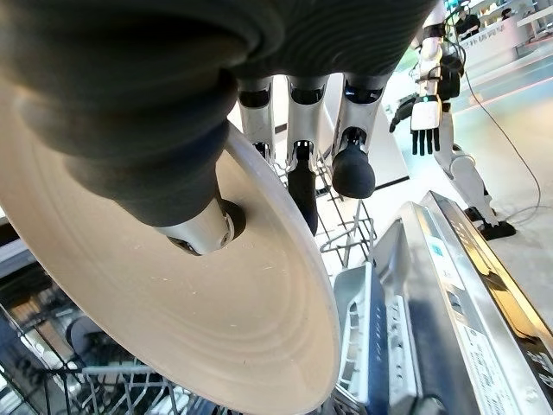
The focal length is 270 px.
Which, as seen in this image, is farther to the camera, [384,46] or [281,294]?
[281,294]

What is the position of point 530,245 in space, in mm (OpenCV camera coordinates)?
(1135, 106, 1154)

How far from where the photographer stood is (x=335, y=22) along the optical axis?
6.4cm

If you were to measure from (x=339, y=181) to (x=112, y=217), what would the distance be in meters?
0.14

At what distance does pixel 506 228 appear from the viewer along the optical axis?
123.5cm

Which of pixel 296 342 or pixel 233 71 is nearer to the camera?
pixel 233 71

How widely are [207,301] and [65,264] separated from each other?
0.341 ft

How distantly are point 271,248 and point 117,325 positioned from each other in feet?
0.50

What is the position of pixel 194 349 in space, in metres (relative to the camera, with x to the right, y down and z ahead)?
(-0.051, 0.096, 0.204)

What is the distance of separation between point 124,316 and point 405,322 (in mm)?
266

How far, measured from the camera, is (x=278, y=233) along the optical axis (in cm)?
12.1

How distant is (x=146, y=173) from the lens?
2.40 inches

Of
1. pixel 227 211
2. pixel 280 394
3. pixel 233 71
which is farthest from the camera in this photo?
pixel 280 394

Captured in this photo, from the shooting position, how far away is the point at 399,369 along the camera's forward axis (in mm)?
250

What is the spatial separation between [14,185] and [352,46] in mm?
194

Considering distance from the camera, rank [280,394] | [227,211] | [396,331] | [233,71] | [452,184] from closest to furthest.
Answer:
[233,71] < [227,211] < [280,394] < [396,331] < [452,184]

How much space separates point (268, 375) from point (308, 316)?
0.07 m

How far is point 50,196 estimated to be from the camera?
0.17 metres

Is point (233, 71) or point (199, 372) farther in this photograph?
point (199, 372)

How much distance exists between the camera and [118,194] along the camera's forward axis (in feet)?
0.21

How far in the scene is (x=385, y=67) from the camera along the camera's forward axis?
0.286 ft

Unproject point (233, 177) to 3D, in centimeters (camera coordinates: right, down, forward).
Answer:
(-1.2, -1.8, 11.0)

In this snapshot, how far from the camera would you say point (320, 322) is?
119 mm
